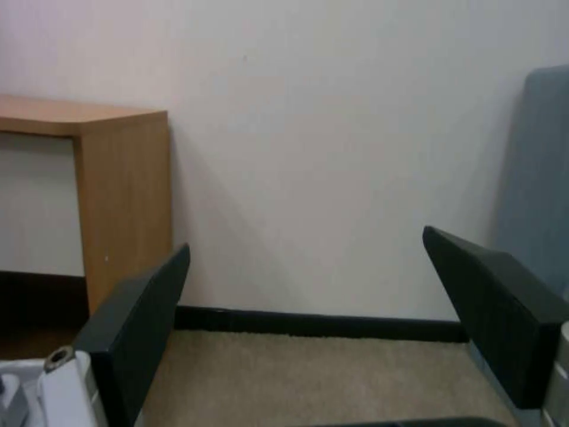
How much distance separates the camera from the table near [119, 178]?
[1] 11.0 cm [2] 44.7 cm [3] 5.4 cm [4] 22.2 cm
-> [2]
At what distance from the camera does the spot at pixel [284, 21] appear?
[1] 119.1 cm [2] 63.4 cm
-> [2]
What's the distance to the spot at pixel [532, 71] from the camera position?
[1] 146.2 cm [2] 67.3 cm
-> [2]
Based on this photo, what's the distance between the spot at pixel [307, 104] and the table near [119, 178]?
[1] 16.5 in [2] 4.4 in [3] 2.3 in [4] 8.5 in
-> [1]
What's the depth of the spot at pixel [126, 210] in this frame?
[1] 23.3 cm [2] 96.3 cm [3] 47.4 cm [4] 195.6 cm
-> [3]
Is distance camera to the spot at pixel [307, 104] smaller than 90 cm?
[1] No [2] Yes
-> [2]
